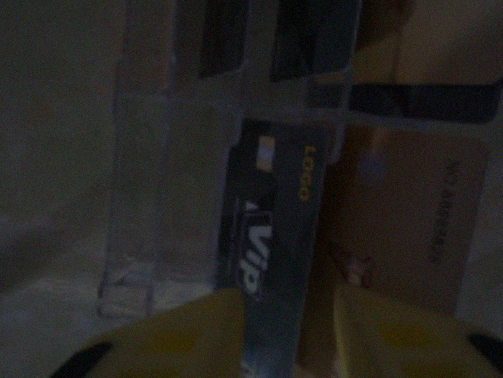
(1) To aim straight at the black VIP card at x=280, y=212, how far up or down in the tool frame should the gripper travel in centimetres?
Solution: up: 1.7 centimeters
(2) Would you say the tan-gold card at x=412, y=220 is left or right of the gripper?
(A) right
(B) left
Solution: (A)
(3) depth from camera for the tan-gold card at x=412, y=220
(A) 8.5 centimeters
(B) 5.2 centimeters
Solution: (A)
